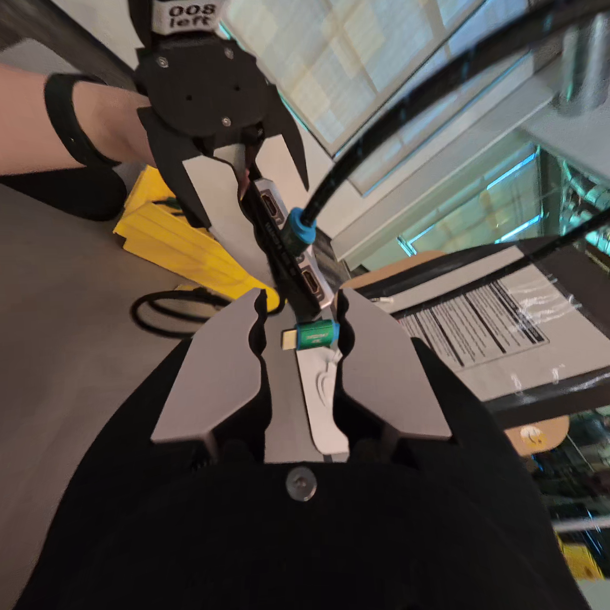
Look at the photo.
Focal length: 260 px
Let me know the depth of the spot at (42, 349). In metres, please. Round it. 0.25 meters
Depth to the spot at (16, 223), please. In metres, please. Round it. 0.29 meters
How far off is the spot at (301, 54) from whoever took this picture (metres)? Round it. 2.23 meters
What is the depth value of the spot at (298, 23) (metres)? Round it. 2.08 meters
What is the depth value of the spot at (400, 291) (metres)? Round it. 0.47 meters
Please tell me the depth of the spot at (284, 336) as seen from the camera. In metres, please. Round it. 0.16 meters
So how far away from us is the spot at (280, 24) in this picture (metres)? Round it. 2.06 meters
